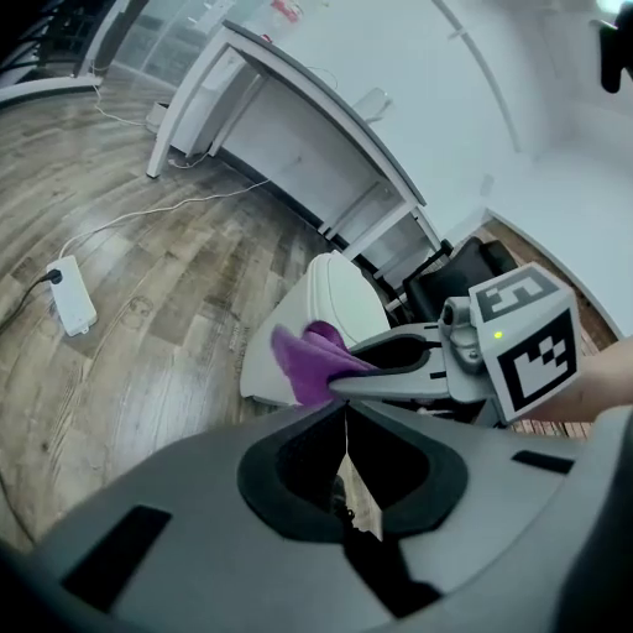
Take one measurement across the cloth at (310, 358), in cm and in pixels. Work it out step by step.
Real span ≈ 6.3 cm
Edge pixels: (287, 375), (340, 337)
Span in the image = √((340 - 287)² + (375 - 337)²) = 65 px
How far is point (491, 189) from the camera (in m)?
1.38
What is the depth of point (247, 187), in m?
1.13
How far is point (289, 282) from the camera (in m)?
0.92
